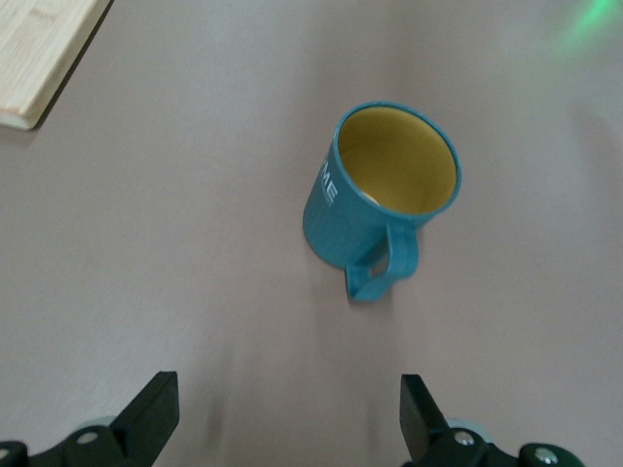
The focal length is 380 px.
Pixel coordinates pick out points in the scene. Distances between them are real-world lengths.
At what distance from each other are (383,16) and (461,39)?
100 millimetres

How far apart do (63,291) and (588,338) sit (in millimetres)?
382

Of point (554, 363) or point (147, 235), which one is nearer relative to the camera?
point (147, 235)

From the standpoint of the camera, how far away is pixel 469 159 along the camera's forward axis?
0.357 metres

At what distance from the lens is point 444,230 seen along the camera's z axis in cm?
31.2

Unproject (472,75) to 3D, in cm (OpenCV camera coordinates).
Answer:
(17.5, -18.0, 41.6)

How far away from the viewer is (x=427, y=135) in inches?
8.79

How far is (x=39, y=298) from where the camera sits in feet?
0.711

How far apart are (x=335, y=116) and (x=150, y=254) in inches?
7.73

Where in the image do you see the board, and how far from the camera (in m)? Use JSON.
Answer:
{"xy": [39, 58], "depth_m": 0.270}

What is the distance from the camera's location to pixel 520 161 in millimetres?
374

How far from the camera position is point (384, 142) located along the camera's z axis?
239 millimetres

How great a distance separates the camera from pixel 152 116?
28.9cm

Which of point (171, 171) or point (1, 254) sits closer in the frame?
point (1, 254)

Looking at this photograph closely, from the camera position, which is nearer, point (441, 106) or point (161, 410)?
point (161, 410)

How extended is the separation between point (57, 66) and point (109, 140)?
0.067 metres

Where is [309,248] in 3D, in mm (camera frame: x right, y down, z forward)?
(-4, 8, 274)

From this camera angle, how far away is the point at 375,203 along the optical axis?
0.191m
